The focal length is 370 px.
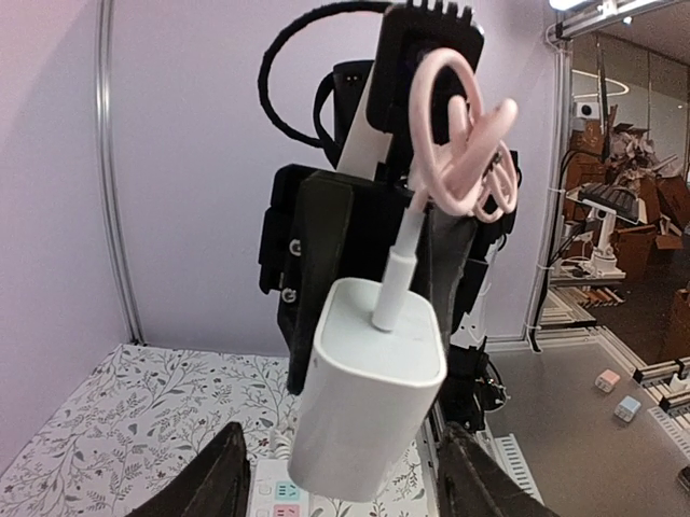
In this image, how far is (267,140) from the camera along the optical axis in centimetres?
72.7

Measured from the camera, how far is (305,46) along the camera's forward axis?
659 millimetres

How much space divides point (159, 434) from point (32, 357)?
0.289 meters

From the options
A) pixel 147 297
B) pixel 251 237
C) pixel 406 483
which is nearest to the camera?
pixel 406 483

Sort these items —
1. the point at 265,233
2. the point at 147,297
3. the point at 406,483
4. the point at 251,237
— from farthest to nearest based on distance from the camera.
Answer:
1. the point at 147,297
2. the point at 251,237
3. the point at 406,483
4. the point at 265,233

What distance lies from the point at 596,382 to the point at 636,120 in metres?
3.908

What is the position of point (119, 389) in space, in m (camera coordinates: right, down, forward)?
(-0.469, 0.288, 0.642)

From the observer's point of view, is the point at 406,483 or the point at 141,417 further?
the point at 141,417

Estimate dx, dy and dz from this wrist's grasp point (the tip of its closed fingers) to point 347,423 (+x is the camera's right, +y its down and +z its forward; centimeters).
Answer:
(0.1, -1.9, -2.6)

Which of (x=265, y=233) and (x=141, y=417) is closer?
(x=265, y=233)

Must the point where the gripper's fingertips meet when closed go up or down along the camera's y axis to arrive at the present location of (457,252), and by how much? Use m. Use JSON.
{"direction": "up", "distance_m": 0.053}

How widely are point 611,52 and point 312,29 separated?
3.966 meters

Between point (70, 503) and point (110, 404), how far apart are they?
0.822 ft

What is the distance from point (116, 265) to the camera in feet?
2.630

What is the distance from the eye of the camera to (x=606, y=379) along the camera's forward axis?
24.30 inches

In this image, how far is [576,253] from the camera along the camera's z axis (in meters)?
1.239

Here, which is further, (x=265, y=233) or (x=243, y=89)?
(x=243, y=89)

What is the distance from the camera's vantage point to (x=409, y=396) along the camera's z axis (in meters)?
0.064

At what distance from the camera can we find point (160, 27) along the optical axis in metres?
0.646

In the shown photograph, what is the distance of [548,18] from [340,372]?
887 millimetres

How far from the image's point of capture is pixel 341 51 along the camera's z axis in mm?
661

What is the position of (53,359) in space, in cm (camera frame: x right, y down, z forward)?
(-57.9, 21.4, 56.0)

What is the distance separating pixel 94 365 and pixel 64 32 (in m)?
0.743

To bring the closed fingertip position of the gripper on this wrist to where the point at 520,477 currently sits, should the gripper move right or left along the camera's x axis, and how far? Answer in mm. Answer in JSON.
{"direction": "right", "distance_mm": 277}

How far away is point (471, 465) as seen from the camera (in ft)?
0.224

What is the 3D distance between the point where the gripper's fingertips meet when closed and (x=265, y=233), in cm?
10.4

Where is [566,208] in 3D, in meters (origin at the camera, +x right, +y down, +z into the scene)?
(0.519, -0.103, 0.736)
